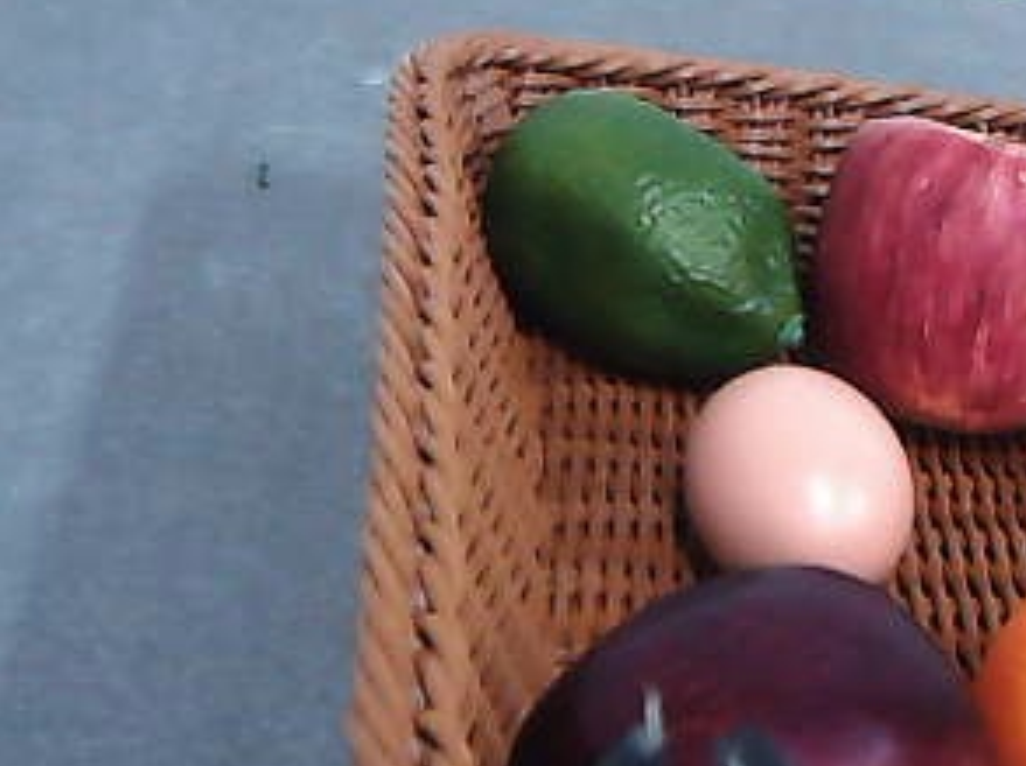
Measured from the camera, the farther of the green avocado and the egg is the green avocado.
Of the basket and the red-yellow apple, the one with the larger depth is the red-yellow apple.
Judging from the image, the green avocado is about 8 cm long.
